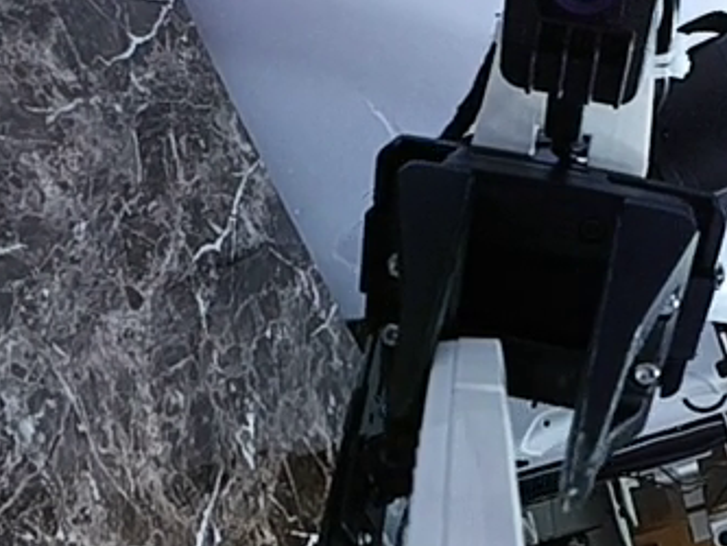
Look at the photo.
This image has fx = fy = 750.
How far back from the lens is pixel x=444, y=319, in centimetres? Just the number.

16.9

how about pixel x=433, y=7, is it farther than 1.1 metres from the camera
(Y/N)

N

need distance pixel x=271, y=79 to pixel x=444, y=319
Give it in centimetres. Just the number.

59.9

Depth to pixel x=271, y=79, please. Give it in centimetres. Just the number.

72.3

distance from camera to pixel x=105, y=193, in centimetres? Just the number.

45.3

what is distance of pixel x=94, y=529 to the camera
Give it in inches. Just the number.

13.6

